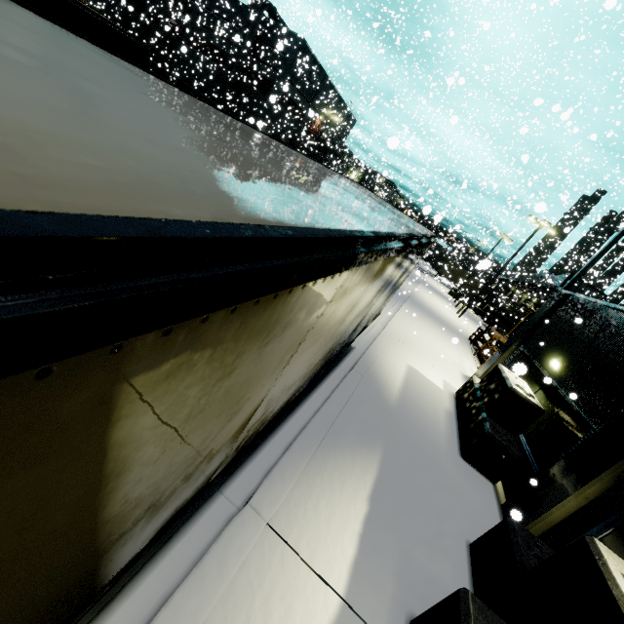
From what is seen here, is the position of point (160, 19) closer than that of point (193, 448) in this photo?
No

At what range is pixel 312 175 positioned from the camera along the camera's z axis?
3.24m

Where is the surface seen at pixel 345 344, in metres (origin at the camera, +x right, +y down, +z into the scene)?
(0.66, 0.64, 6.10)

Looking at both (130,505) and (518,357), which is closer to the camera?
(130,505)

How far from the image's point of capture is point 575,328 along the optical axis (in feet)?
32.0

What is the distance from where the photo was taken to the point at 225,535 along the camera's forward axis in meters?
3.42

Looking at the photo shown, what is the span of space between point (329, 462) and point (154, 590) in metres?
2.81

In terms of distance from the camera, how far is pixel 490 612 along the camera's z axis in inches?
130

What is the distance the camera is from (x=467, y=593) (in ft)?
11.1

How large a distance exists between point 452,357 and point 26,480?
16.7m

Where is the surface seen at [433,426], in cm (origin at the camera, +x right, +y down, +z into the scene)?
(320, 302, 823)

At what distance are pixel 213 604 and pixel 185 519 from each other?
94 centimetres

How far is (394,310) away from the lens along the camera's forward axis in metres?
17.7

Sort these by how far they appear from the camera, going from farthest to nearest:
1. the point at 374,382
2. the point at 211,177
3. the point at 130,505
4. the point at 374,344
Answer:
the point at 374,344 → the point at 374,382 → the point at 130,505 → the point at 211,177

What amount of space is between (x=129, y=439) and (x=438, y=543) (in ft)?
19.3

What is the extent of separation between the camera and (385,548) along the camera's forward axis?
4.39 meters

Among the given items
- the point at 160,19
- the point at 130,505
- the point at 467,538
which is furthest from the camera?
the point at 160,19

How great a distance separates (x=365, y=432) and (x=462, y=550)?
2378mm

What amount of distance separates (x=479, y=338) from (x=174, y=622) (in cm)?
2256

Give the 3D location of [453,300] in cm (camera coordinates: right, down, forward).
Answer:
(1775, -140, 3903)

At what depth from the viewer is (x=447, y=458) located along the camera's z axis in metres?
7.28

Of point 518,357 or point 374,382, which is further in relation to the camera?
point 518,357

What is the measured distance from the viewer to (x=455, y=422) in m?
9.24
